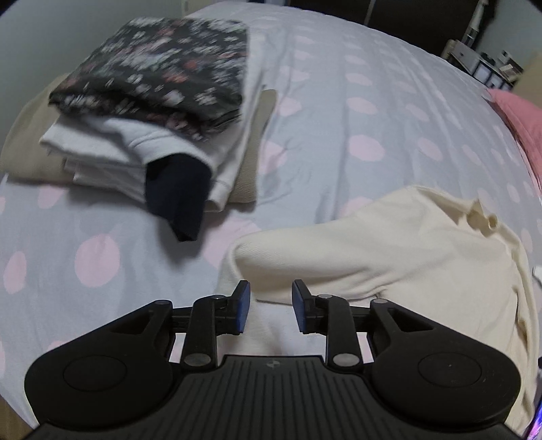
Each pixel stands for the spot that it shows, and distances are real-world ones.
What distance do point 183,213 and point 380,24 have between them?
2451 mm

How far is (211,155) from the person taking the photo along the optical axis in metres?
0.22

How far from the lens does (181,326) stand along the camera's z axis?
8.8 centimetres

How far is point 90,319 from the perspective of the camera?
0.22 meters

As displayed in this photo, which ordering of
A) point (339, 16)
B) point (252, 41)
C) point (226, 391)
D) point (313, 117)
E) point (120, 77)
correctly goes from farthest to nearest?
point (339, 16) → point (313, 117) → point (252, 41) → point (120, 77) → point (226, 391)

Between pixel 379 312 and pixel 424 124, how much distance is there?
610mm

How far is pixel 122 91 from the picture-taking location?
184mm

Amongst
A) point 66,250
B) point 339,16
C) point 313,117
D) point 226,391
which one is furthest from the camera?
point 339,16

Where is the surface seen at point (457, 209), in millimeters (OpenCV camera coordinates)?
(320, -26, 352)

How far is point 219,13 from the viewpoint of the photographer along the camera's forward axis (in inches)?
31.48

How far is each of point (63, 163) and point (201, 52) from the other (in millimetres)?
252

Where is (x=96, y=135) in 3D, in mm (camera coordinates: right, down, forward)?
(-202, -102, 222)

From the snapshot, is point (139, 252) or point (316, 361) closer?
point (316, 361)

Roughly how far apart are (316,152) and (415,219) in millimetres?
187

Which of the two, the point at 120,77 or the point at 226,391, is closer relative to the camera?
the point at 226,391

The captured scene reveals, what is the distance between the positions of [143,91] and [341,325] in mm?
232

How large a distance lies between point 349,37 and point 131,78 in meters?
0.96

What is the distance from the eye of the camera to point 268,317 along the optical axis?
255 mm

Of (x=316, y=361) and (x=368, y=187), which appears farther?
(x=368, y=187)

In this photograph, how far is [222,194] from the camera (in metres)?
0.26

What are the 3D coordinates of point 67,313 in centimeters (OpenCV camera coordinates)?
(-25.3, 11.0, 21.8)

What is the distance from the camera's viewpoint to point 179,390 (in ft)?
0.15

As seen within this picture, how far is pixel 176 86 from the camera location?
188mm
